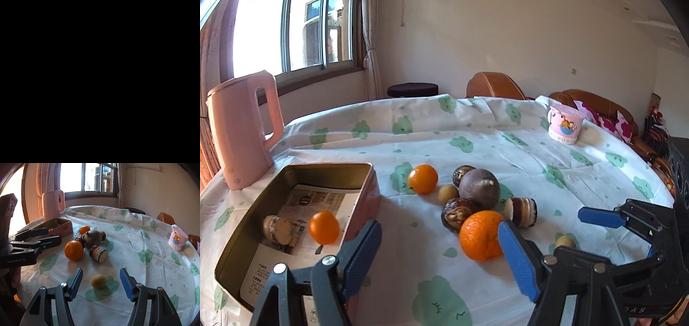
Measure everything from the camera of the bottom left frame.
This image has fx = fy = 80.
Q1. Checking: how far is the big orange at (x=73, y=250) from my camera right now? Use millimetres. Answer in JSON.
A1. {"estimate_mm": 153}

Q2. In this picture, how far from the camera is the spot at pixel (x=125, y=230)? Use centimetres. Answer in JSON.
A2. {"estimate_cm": 30.3}

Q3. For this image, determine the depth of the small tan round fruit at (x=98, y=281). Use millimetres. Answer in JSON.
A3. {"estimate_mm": 117}

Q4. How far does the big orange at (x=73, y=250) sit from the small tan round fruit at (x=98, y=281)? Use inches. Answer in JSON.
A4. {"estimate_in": 3.2}

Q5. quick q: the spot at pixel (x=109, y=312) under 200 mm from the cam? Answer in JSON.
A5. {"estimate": true}

